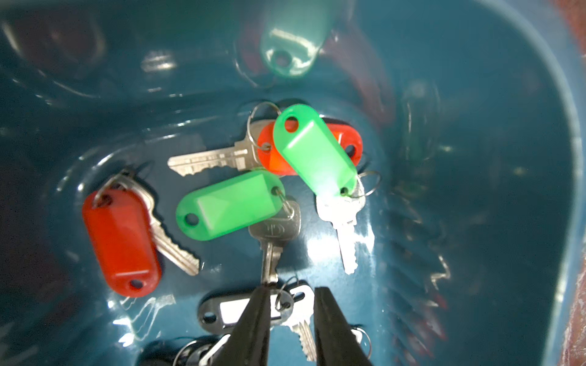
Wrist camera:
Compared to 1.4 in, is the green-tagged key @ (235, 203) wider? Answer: no
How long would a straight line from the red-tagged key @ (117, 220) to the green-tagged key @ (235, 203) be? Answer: about 1.9 in
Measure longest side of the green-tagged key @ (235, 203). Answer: about 1.9 in
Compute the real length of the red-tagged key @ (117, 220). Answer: about 1.9 in
